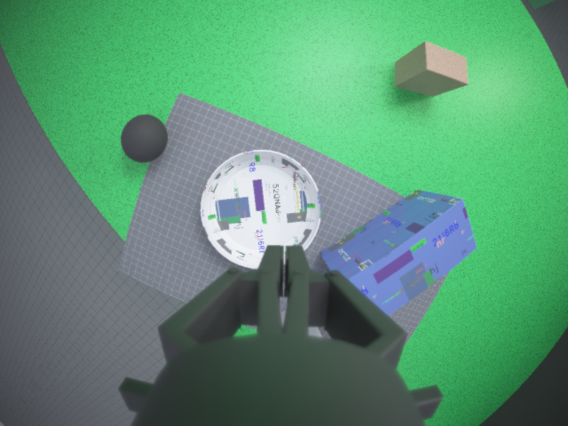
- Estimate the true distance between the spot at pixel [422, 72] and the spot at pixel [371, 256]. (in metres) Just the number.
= 0.212
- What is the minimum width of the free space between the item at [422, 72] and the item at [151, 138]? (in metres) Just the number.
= 0.293
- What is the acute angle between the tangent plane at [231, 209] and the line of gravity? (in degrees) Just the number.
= 90
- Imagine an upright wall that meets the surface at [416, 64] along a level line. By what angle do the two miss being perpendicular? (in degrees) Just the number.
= 90
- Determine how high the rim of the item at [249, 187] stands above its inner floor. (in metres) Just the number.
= 0.024
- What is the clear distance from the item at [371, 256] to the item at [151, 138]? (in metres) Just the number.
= 0.227
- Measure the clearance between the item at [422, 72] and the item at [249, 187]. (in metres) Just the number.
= 0.172
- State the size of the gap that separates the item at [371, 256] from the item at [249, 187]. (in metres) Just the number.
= 0.027
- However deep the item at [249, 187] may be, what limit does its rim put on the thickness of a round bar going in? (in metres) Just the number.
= 0.133
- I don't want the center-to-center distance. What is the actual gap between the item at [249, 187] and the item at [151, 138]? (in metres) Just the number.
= 0.065
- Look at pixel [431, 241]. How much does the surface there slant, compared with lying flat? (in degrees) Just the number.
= 0
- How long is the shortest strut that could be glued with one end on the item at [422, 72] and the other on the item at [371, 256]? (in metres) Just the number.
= 0.136
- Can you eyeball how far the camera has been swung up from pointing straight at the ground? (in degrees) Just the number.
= 11
